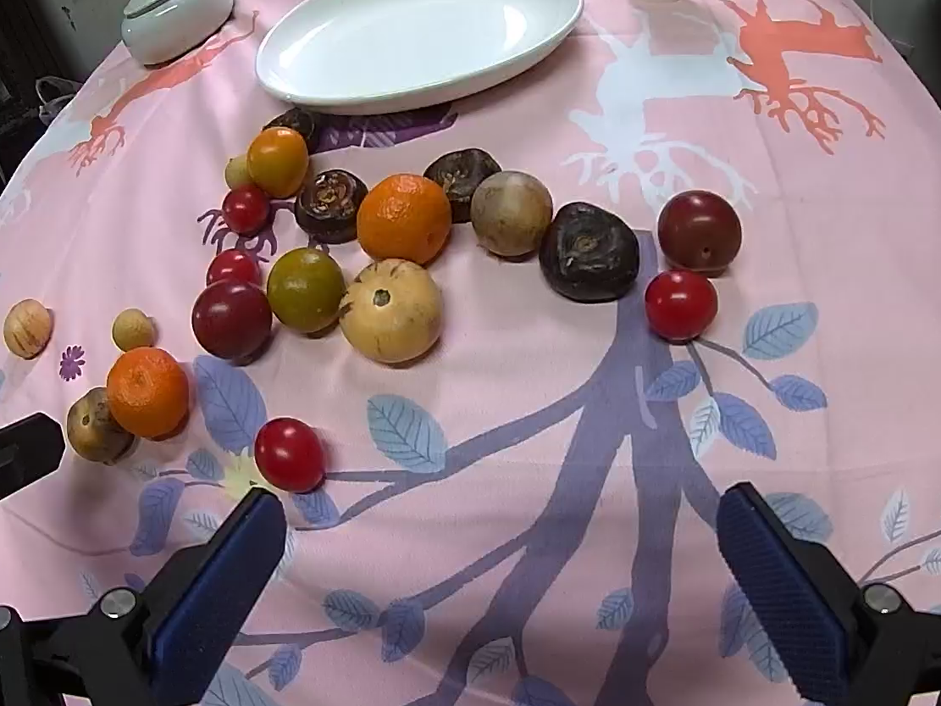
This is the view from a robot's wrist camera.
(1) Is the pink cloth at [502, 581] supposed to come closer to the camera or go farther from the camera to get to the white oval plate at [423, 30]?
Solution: farther
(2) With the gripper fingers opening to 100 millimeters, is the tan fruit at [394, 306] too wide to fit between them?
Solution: No.
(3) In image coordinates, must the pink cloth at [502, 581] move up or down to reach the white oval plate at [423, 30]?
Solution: up
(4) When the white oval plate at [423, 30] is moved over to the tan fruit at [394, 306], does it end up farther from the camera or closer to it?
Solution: closer
